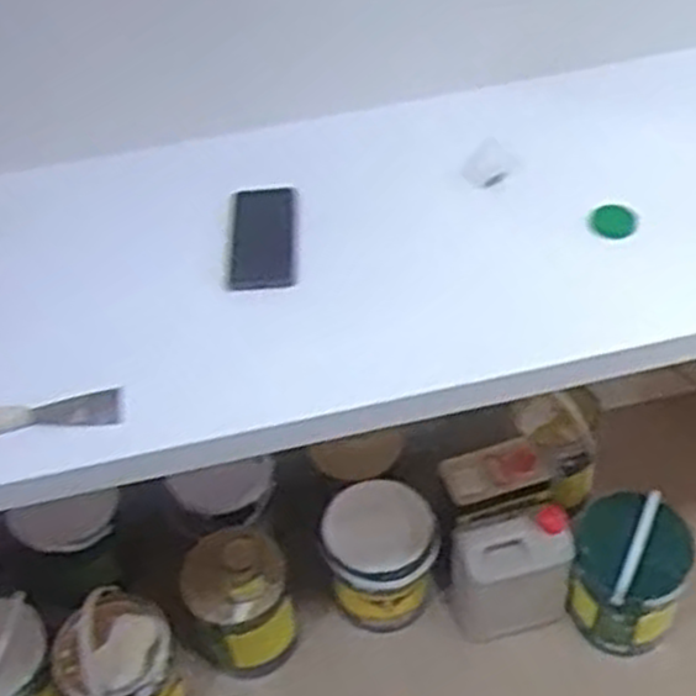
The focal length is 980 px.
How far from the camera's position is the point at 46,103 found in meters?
1.063

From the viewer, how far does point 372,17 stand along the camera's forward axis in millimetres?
1157

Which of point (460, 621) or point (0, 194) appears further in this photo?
point (460, 621)

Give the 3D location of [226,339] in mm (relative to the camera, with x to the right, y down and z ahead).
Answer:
(-156, -11, 1260)

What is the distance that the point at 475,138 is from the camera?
114.7 centimetres

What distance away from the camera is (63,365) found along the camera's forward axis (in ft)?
4.021

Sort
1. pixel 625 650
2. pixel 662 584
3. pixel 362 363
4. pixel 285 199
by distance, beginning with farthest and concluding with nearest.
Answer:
pixel 625 650 → pixel 662 584 → pixel 362 363 → pixel 285 199

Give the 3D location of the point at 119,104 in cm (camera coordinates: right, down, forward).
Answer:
(-26.3, -28.0, 112.0)

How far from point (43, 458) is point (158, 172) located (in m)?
0.418

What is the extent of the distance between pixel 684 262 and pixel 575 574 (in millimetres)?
564

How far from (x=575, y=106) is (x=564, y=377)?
34.2 centimetres

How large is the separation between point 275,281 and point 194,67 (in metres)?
0.273

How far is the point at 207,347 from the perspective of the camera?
1258 mm

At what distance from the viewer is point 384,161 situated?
46.29 inches

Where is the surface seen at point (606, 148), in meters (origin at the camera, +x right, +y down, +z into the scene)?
(0.300, -0.231, 1.129)

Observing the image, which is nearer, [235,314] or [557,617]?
[235,314]

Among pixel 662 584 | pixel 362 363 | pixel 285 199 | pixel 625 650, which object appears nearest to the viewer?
pixel 285 199

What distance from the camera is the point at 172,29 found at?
101.9 cm

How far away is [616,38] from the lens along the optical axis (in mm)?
1338

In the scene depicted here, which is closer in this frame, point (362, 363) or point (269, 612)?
point (362, 363)

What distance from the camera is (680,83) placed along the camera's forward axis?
116.7 centimetres

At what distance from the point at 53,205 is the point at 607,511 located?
921mm

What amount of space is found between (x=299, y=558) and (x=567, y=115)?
823 millimetres
